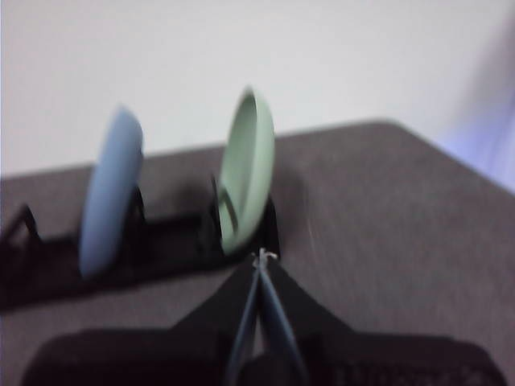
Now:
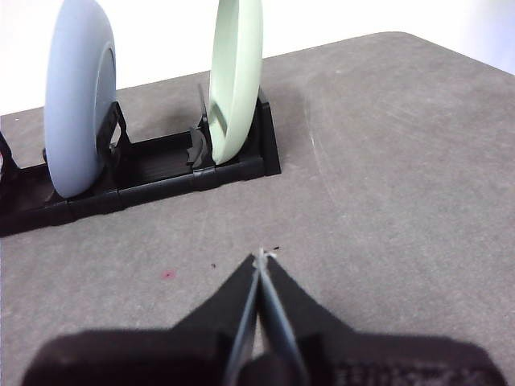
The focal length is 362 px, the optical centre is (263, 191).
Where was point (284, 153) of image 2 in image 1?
[284, 242]
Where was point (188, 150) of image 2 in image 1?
[198, 233]
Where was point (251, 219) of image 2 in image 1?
hidden
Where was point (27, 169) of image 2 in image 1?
[49, 242]
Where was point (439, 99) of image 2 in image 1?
[423, 197]
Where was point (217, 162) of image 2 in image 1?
[226, 252]
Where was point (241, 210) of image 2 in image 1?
hidden
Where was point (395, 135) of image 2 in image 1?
[383, 231]
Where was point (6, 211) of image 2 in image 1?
[26, 281]
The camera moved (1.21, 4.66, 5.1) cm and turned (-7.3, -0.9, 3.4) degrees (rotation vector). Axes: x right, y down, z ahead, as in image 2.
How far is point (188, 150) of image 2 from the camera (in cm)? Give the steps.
Match in image 1: (198, 233)
Lens distortion: small
With the camera's turn undone = (198, 233) rotated by (7.3, 0.9, -3.4) degrees = (206, 190)
Shift in y = 190 − 150 = 40 px
Pixels from centre = 190 − 191 = -1 px
Depth = (focal length × move down − pixels from centre × move ahead) ÷ shift = (362 × 4.66 − (-1) × 5.1) ÷ 40 = (1686.92 − (-5.1)) ÷ 40 = 1692.02 ÷ 40 = 42.3 cm
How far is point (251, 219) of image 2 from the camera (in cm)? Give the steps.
Match in image 1: hidden, so can't triangulate
Estimated depth ≈ 33.0 cm
